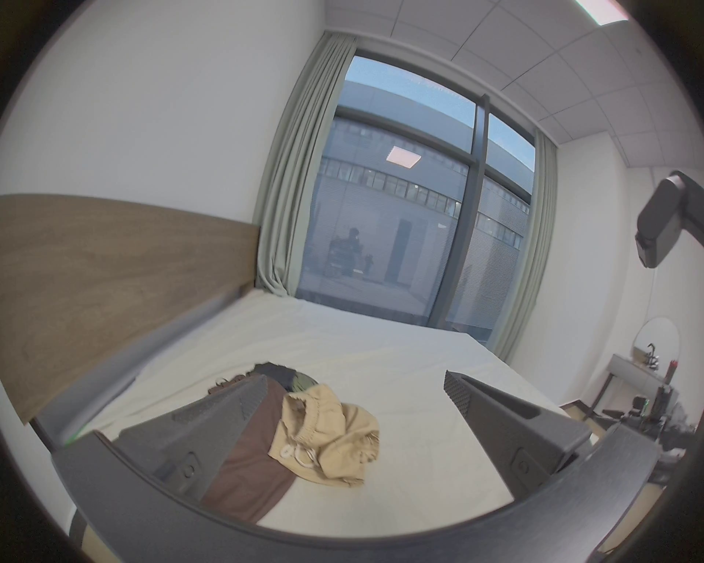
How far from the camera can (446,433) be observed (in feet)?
1.613

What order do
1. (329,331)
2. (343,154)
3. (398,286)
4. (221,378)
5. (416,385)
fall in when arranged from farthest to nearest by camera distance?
1. (398,286)
2. (343,154)
3. (329,331)
4. (416,385)
5. (221,378)

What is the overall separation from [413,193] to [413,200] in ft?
0.198

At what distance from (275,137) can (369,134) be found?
0.752 metres

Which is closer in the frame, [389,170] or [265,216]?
[265,216]

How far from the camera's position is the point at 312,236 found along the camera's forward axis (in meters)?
1.473

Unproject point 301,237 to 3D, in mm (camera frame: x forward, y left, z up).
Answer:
(1328, 354, 320)

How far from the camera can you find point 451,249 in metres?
1.612

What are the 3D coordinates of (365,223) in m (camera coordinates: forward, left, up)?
(1.502, -0.112, 0.476)

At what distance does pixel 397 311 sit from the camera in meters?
1.702

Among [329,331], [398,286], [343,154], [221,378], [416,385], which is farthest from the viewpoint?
[398,286]

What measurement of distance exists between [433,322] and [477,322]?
0.545 m

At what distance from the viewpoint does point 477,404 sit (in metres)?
0.061

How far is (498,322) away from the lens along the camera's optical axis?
1.602 meters

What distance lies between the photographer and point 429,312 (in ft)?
5.680

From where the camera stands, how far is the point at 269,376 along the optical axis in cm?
52.1

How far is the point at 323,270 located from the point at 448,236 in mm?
1169

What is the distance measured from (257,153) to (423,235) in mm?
1415

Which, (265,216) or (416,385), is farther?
(265,216)

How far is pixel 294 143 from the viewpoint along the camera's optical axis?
1101mm

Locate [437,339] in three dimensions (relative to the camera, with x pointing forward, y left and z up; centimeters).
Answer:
(132.1, -65.3, -43.6)

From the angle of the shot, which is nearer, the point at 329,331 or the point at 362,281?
the point at 329,331

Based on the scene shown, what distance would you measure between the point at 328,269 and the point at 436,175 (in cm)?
127.2
